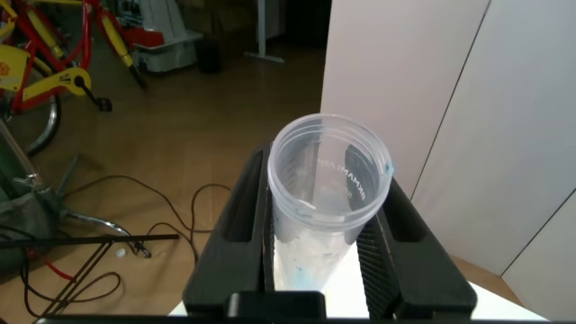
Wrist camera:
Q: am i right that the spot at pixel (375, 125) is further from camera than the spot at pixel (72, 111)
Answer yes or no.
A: no
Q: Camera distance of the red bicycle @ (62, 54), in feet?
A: 6.5 feet
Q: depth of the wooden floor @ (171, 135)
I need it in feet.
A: 6.5 feet
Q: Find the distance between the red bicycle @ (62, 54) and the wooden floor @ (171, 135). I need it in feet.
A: 3.1 feet
